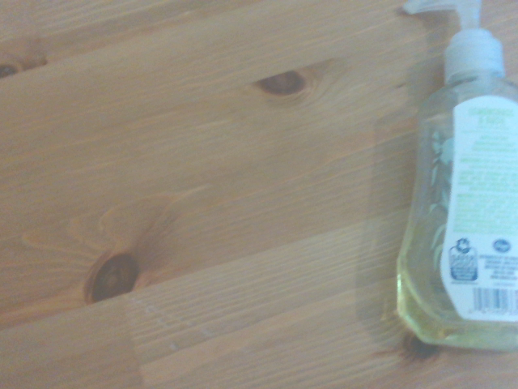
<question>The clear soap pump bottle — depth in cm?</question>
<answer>21.0</answer>
